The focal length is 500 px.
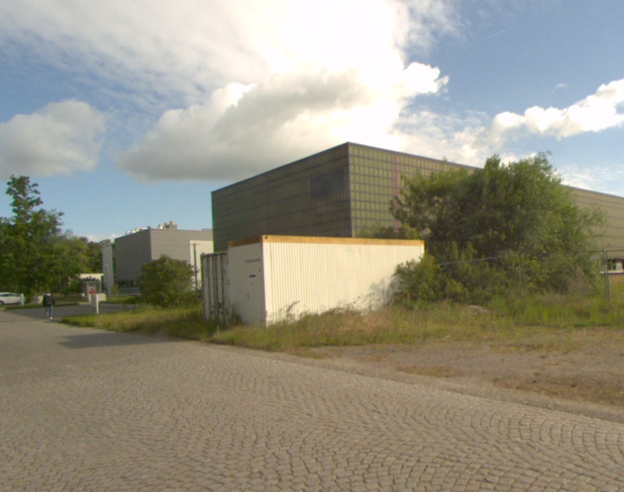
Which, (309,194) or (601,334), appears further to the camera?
(309,194)

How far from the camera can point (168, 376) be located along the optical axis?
10.0 meters

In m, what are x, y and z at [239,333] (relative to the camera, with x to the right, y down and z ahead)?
(-1.70, 2.31, 14.06)

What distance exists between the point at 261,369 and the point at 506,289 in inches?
427

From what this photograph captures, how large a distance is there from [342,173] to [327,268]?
66.2 feet

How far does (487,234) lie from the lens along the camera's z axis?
2049cm

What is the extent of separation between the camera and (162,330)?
18220 millimetres

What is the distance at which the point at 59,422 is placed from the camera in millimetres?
7432

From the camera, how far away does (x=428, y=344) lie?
11.0 m

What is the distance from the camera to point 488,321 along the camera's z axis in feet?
42.0

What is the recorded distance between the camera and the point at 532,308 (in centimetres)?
1305

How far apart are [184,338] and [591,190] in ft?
160

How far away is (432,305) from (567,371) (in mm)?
9247

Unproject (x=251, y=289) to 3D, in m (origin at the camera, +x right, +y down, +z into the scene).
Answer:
(-1.55, 1.28, 15.59)

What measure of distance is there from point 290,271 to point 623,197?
54.4 metres

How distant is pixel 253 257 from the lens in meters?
15.4

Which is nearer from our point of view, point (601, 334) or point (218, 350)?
point (601, 334)

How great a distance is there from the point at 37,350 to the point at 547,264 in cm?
1876

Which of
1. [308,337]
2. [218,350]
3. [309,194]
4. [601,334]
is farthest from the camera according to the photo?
[309,194]

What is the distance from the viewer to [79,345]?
1722 cm

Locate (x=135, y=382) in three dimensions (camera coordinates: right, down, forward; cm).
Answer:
(-290, 242, 987)

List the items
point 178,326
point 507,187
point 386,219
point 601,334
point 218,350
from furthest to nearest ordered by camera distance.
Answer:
point 386,219, point 507,187, point 178,326, point 218,350, point 601,334
